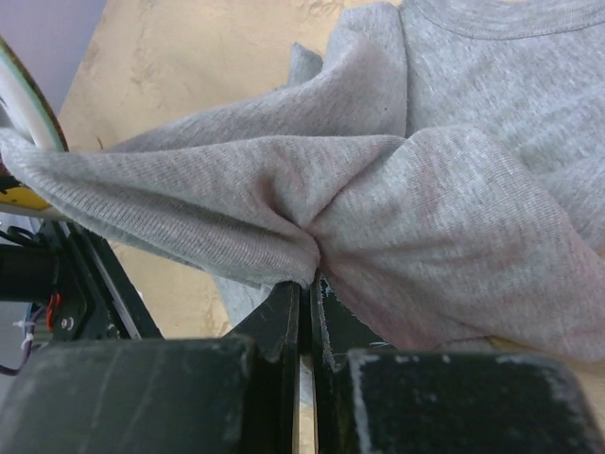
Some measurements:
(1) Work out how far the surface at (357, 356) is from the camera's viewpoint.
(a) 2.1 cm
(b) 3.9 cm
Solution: b
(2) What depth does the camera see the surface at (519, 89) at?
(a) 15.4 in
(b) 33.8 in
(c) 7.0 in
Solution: c
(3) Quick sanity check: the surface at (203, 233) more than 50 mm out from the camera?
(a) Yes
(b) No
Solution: a
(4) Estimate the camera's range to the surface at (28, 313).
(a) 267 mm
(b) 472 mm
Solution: b
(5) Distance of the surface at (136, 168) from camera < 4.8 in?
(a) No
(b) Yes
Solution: b
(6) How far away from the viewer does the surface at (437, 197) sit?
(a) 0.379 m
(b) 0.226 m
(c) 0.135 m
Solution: c
